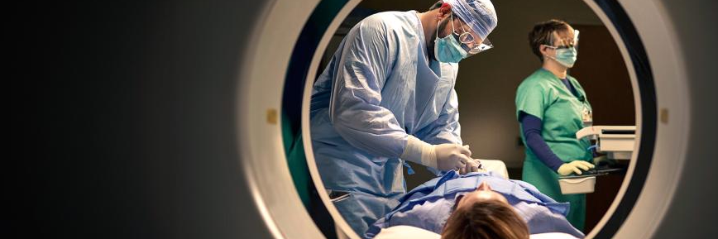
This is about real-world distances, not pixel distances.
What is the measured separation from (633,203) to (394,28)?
3.28 ft

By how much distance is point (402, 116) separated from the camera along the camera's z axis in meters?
1.90

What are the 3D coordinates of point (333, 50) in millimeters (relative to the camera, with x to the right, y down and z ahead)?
(-164, -440, 4100)

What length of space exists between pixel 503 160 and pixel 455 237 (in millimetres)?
3159

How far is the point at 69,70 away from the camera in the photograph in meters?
0.51

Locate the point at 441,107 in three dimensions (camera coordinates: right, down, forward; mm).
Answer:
(252, -36, 2071)

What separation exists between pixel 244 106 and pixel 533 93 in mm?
2200

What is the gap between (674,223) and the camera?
598 mm

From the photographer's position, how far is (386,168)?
1.83 m

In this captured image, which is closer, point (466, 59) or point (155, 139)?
point (155, 139)

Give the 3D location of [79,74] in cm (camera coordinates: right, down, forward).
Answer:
(-23, -4, 51)

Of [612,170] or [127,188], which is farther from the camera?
[612,170]

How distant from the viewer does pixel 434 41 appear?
1950mm

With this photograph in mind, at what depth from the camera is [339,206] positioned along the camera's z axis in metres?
1.69

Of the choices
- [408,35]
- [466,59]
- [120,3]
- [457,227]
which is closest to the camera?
[120,3]

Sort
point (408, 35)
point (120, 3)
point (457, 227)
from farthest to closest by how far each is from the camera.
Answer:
point (408, 35), point (457, 227), point (120, 3)

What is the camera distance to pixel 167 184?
0.52 meters

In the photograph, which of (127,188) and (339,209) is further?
(339,209)

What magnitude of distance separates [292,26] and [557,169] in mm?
2067

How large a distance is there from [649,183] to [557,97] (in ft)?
6.63

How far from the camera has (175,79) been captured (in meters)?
0.52

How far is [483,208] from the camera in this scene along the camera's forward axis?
1520mm

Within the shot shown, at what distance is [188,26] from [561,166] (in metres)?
2.16
